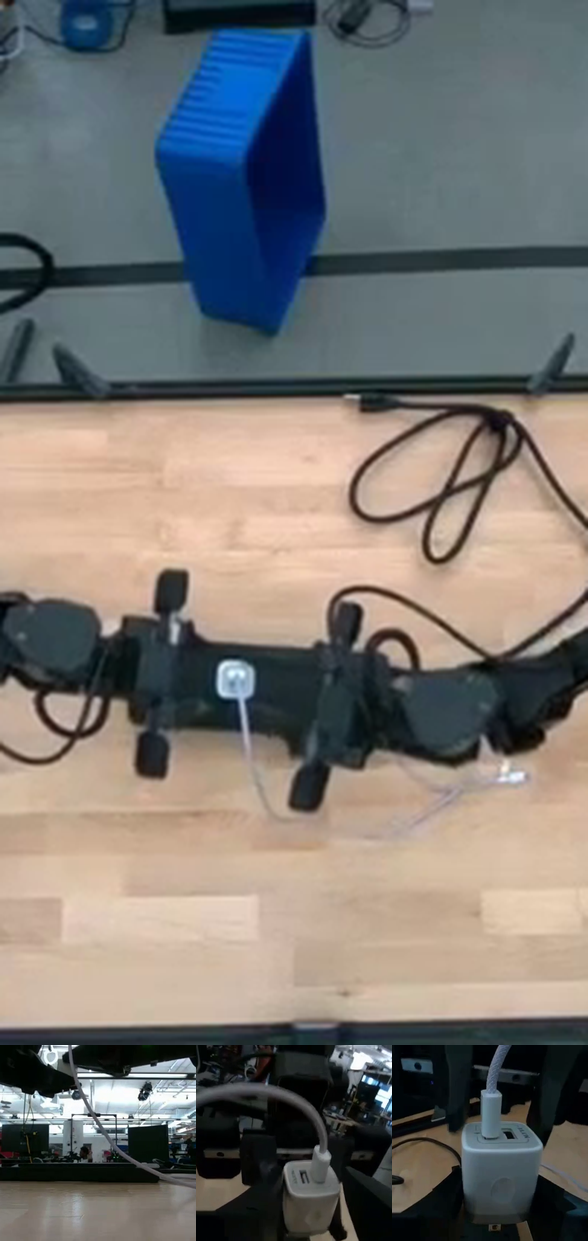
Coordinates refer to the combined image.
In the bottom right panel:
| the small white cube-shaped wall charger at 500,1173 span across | 3 centimeters |
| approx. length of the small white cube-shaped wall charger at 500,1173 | 5 centimeters |
